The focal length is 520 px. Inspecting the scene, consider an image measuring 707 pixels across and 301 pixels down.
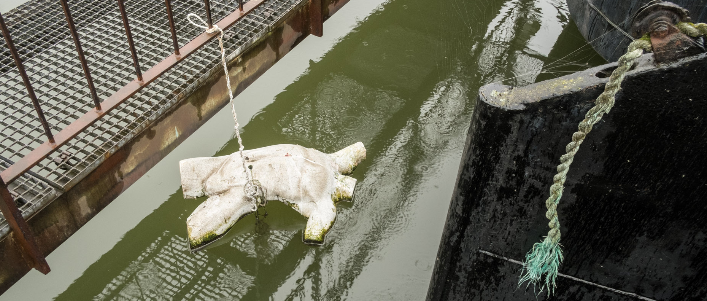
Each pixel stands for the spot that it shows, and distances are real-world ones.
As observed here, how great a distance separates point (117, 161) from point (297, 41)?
172 centimetres

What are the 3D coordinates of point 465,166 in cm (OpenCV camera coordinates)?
(50, 7, 231)

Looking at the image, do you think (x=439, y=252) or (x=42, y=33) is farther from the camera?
(x=42, y=33)

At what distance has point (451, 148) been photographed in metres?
4.40

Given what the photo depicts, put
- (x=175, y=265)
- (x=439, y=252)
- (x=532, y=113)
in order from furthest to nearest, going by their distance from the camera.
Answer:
(x=175, y=265), (x=439, y=252), (x=532, y=113)

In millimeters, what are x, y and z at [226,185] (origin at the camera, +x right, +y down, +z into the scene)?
(-869, 239, 3525)

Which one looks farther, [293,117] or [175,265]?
[293,117]

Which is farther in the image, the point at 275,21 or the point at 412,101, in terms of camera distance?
the point at 412,101

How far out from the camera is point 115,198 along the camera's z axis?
2999 mm

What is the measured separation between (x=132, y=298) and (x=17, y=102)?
1514 mm

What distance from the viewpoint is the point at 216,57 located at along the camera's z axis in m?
3.57

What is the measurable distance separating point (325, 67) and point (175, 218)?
219cm

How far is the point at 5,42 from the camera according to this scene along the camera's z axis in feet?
12.7

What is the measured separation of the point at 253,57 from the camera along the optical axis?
11.8 feet

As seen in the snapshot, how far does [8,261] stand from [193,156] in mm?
1768

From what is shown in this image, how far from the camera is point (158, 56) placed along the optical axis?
3.66 meters

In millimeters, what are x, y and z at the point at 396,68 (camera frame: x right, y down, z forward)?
(430, -825, 5214)

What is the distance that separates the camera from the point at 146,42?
12.6 feet

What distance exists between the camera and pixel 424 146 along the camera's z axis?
4.41 m

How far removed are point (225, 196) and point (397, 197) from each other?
51.1 inches

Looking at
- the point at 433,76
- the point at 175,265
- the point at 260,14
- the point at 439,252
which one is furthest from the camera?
the point at 433,76

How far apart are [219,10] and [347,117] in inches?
55.0

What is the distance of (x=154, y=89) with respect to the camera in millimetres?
3612
